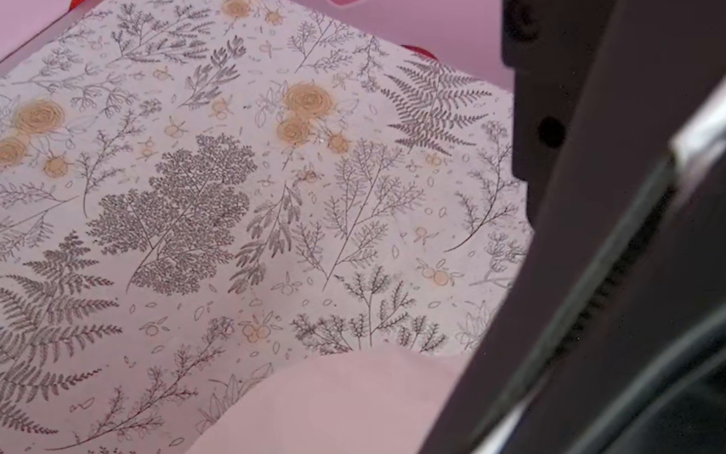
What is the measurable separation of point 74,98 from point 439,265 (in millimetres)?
329

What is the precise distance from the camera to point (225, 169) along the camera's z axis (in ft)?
1.536

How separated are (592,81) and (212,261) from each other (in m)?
0.360

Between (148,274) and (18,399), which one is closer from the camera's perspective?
(18,399)

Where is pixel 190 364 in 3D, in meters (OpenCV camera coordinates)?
(-0.112, 0.083, 0.354)

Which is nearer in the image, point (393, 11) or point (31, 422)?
point (31, 422)

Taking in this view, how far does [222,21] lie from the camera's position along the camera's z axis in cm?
59.2

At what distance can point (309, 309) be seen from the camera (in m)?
0.393

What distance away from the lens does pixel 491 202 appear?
0.484m

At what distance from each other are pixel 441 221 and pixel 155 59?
29.3 cm

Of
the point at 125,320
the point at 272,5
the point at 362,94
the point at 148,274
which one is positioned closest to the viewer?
the point at 125,320

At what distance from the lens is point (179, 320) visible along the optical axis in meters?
0.374

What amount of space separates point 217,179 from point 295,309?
0.129 m

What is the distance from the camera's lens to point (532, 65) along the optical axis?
11.2 centimetres

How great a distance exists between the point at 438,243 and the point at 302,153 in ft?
0.442

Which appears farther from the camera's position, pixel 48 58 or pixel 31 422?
pixel 48 58

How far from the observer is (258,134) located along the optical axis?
1.633 feet

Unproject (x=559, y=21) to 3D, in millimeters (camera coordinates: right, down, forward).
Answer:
(32, -30, 105)

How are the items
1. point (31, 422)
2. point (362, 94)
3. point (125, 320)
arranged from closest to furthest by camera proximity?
1. point (31, 422)
2. point (125, 320)
3. point (362, 94)

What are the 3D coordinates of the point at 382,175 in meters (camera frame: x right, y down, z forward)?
(0.015, -0.035, 0.488)

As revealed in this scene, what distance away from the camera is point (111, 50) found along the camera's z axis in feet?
1.782

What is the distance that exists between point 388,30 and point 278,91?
191 millimetres

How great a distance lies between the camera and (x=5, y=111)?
1.565 feet
